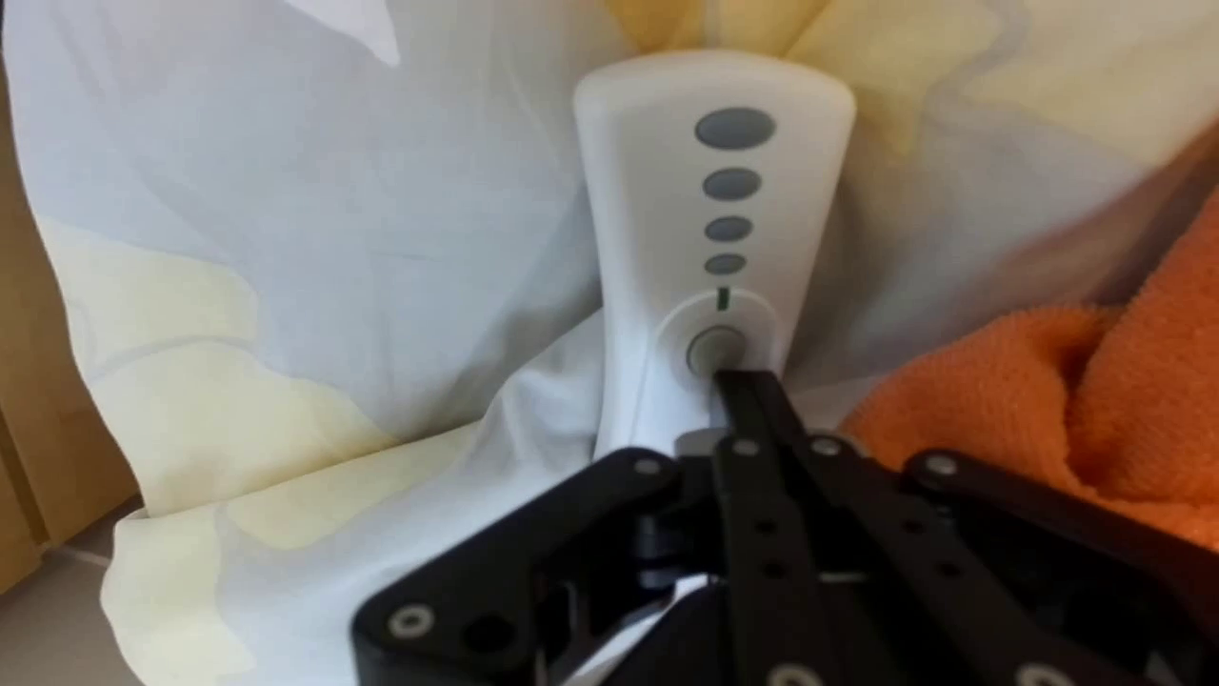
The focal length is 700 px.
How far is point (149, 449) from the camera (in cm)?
27.4
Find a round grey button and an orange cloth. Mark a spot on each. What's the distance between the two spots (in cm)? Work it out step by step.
Round grey button: pixel (738, 127), depth ≈ 14.0 cm
Orange cloth: pixel (1072, 393), depth ≈ 14.5 cm
Gap across the image ≈ 8.8 cm
Depth gap = 14.5 − 14.0 = 0.5 cm
Distance = √(gap across the image² + depth gap²) = √(8.8² + 0.5²) = 8.8 cm
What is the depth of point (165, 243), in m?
0.220
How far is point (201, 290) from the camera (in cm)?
22.8
